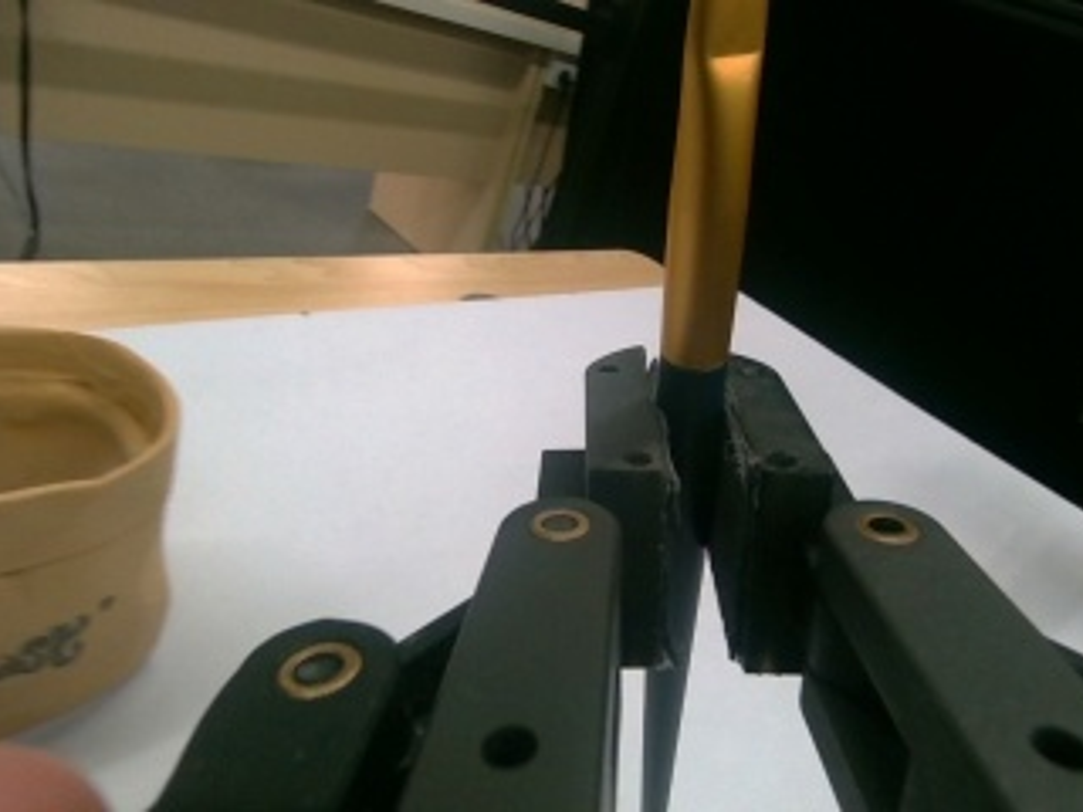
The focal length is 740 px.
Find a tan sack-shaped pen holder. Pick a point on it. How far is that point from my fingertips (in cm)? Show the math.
Where the fingertips would meet: at (666, 418), depth: about 11.2 cm
Tan sack-shaped pen holder: at (25, 587), depth: about 15.1 cm
Forward = object depth - fingertip depth = 15.1 - 11.2 = 3.9 cm
Right of the fingertips: about -13.0 cm
Down from the fingertips: about 3.6 cm
Distance = sqrt(forward^2 + right^2 + down^2) = sqrt(3.9^2 + (-13.0)^2 + 3.6^2) = 14.0 cm
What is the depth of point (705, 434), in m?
0.094
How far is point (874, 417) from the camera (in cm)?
51.7
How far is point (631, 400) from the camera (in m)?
0.097
